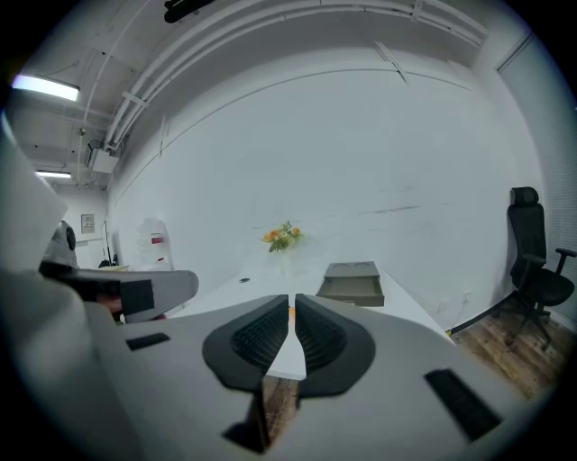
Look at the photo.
Query: Range to the surface at (325, 153)? (in metres) Answer in JSON.
Result: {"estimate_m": 0.696}
Query: Range to the surface at (227, 171)? (in metres) Answer in JSON.
Result: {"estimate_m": 0.855}
Query: Range to the surface at (289, 180)? (in metres) Answer in JSON.
Result: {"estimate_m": 0.755}
Query: Range to the surface at (198, 261)? (in metres) Answer in JSON.
Result: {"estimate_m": 0.979}
Query: Range to the surface at (337, 199)? (in metres) Answer in JSON.
Result: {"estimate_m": 0.700}
Query: Range to the surface at (335, 289)? (in metres) Answer in JSON.
Result: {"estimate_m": 0.496}
